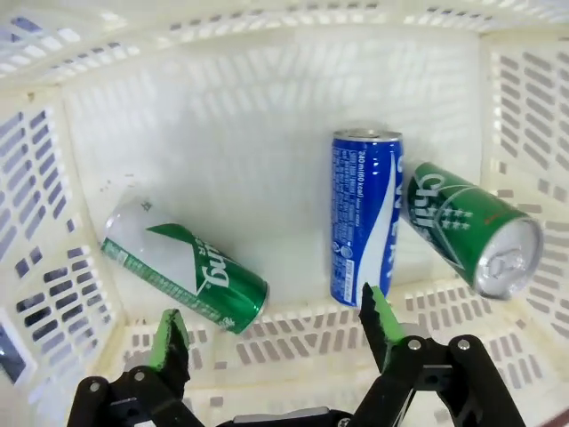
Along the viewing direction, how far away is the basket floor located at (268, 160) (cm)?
Close to 24.5 centimetres.
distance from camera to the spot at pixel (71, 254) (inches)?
It's roughly 8.7 inches from the lens.
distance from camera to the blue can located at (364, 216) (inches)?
Maybe 8.3 inches.
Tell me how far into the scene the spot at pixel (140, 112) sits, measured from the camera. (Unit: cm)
Close to 22.4 centimetres.
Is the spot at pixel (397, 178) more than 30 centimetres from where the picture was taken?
No.
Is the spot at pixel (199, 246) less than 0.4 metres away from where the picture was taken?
Yes.
